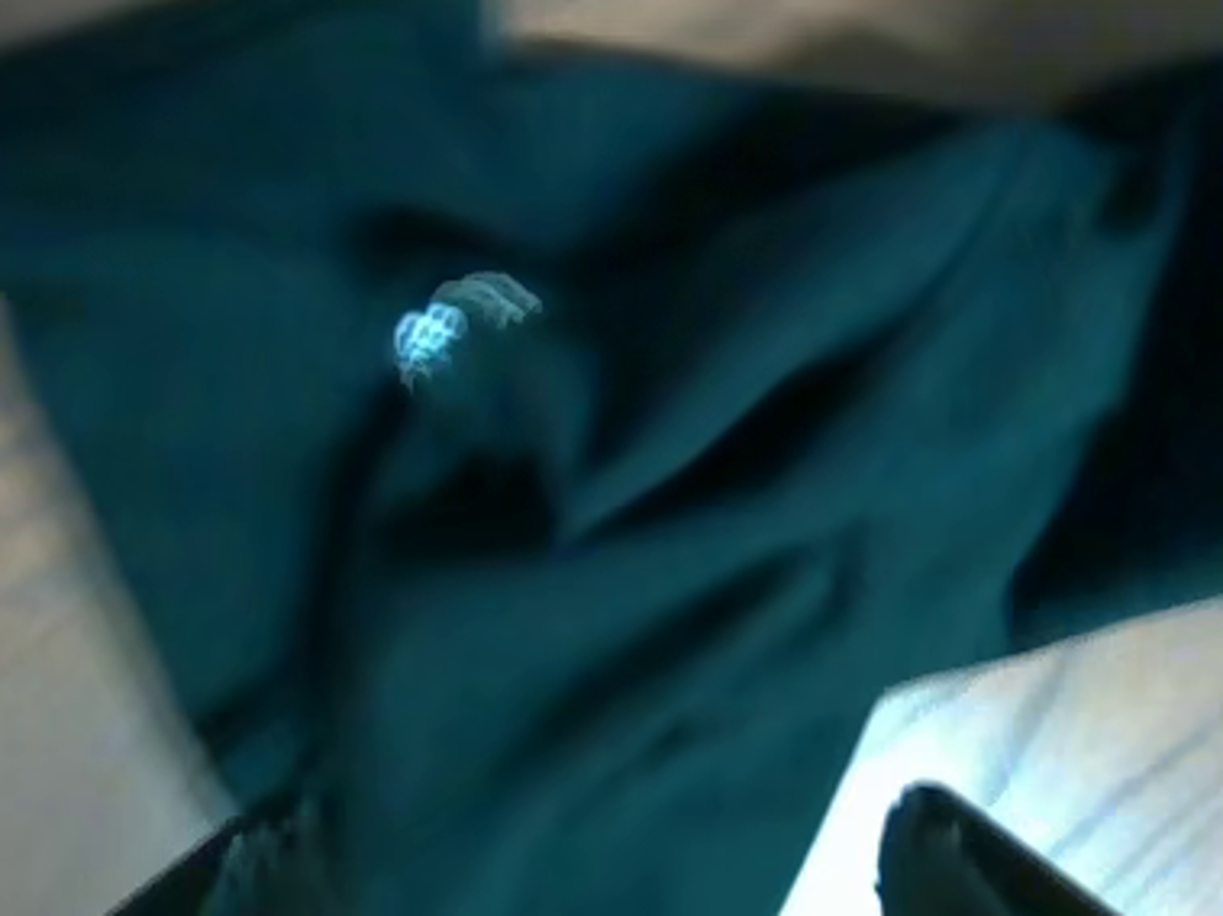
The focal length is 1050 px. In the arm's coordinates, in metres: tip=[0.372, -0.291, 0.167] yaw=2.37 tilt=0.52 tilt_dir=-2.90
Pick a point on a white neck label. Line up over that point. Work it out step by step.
White neck label: at (421, 340)
Going straight down, the gripper lands at: (410, 597)
Error right in the image: about 0.003 m
Error up in the image: about 0.060 m
Image right, in the arm's axes = (cos(yaw), sin(yaw)) = (cos(2.37), sin(2.37)) = (-0.717, 0.697)
Image up, in the arm's axes = (-sin(yaw), cos(yaw)) = (-0.697, -0.717)
Move = error right * image right + error up * image up = 0.003 * (-0.717, 0.697) + 0.060 * (-0.697, -0.717) = (-0.044, -0.041) m
Target = tip + move = (0.372, -0.291) + (-0.044, -0.041) = (0.328, -0.332) m
Length of the move = sqrt((-0.044)^2 + (-0.041)^2) = 0.060 m
Lined up before the move (within 0.02 m)? 0.060 >= 0.02, so no
